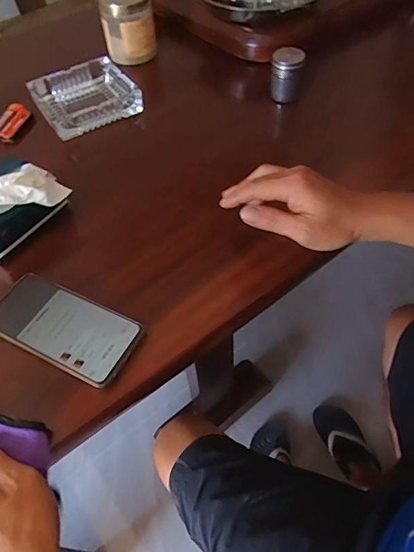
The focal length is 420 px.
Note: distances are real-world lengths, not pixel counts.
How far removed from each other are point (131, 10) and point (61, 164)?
0.999ft

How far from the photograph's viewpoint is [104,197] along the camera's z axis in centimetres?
59.4

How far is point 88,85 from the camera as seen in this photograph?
747 mm

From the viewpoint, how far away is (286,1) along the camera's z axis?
77.8 centimetres

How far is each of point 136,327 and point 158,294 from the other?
0.187ft

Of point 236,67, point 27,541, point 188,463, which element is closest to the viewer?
point 27,541

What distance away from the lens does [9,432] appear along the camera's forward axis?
1.233ft

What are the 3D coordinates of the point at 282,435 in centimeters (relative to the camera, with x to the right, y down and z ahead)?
(18.9, 40.0, 106.0)

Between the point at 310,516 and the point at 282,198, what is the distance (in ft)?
1.208

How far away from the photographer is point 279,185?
423 mm

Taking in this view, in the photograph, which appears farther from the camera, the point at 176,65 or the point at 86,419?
the point at 176,65

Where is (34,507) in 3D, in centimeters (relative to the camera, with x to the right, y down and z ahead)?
(-13.3, 17.8, 32.7)

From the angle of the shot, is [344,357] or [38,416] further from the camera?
[344,357]

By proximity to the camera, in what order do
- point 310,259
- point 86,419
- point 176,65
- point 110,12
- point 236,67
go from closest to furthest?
point 86,419, point 310,259, point 110,12, point 236,67, point 176,65

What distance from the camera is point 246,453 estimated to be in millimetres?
606

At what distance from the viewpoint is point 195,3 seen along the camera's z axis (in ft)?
2.605

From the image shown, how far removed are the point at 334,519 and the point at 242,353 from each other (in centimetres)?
72.2

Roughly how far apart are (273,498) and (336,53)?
3.284ft

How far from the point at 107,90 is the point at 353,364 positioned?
0.949m

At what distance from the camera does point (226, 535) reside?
1.665ft

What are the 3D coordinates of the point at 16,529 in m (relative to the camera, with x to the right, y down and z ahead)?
(-0.138, 0.185, 0.309)

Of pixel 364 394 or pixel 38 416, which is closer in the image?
pixel 38 416

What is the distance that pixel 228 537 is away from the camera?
0.505 m
